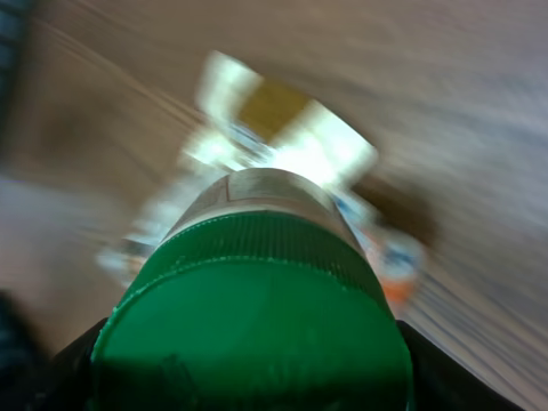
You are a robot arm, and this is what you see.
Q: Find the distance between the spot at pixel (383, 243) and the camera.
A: 26.9 cm
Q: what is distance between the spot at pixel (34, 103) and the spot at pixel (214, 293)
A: 59.4 cm
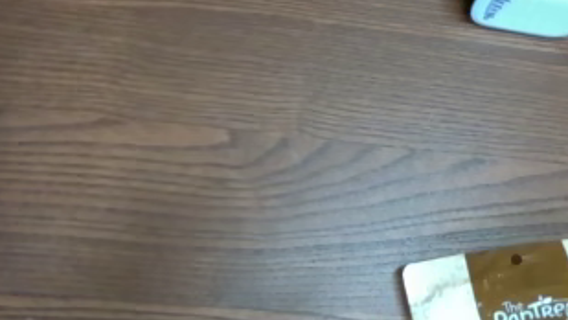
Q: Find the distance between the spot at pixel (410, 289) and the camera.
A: 40.8 cm
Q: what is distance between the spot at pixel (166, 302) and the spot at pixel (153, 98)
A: 14.1 cm
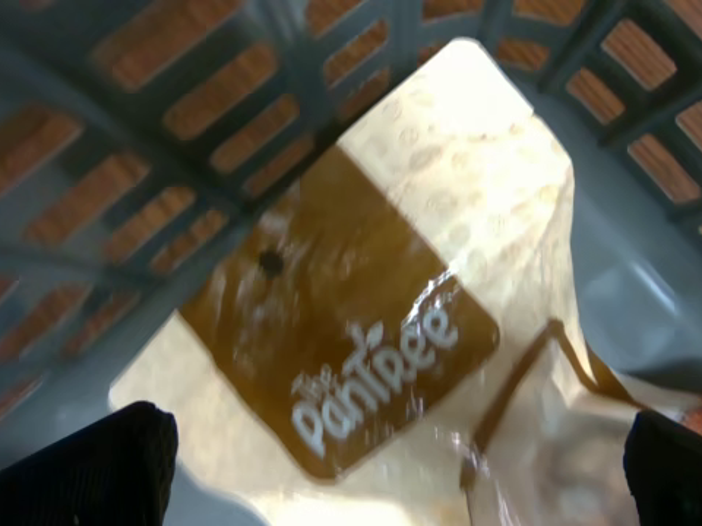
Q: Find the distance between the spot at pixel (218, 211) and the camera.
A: 13.9 cm
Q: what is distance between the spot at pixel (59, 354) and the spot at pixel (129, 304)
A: 2.3 cm
